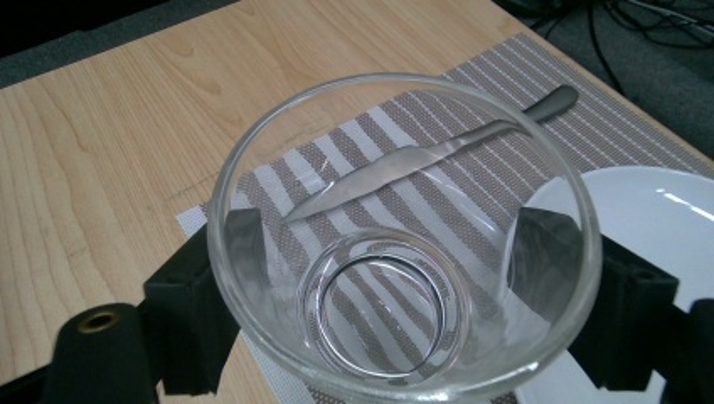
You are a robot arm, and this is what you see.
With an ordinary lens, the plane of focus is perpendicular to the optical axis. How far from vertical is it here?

62°

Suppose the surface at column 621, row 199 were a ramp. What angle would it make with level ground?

19°

